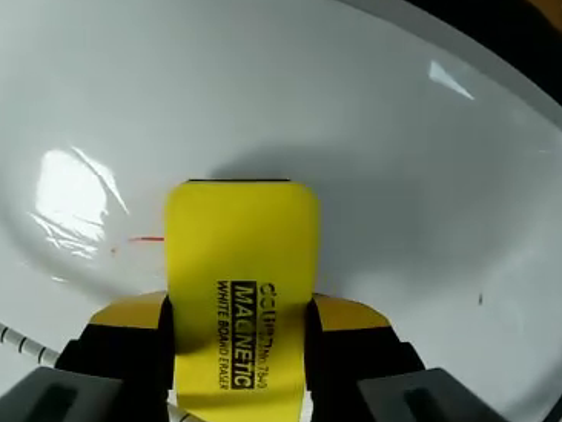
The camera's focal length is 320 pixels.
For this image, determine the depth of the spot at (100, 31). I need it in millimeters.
Around 116 millimetres.
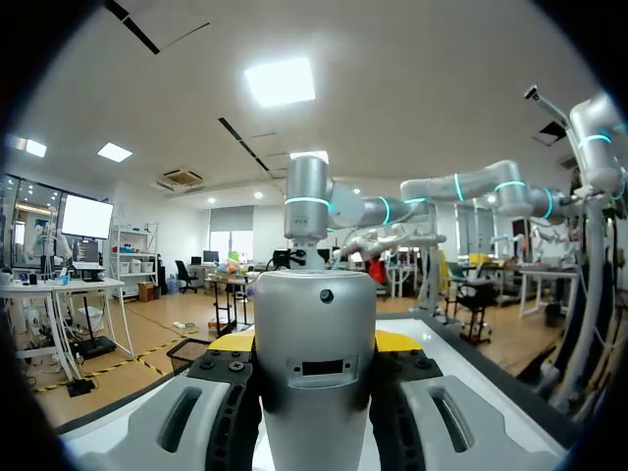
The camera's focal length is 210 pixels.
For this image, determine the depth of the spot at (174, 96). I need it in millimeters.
Around 1354 millimetres.
